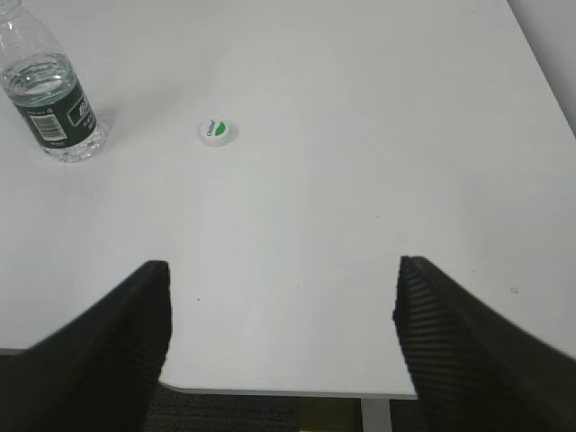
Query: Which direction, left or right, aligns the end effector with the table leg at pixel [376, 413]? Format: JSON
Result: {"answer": "right"}
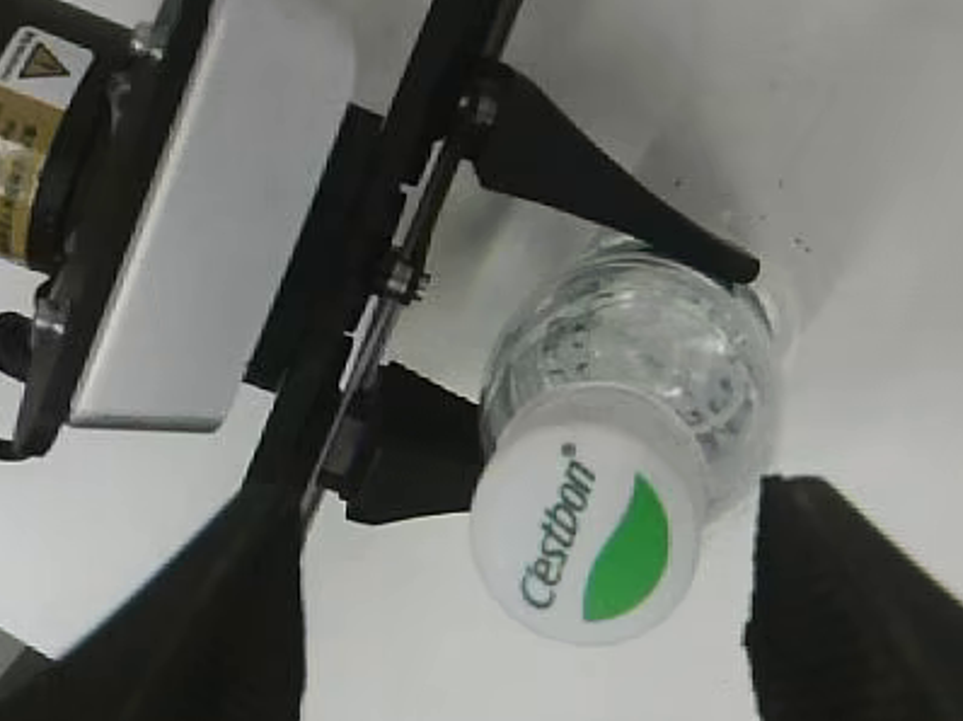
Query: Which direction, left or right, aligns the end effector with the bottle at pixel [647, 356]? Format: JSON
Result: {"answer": "right"}
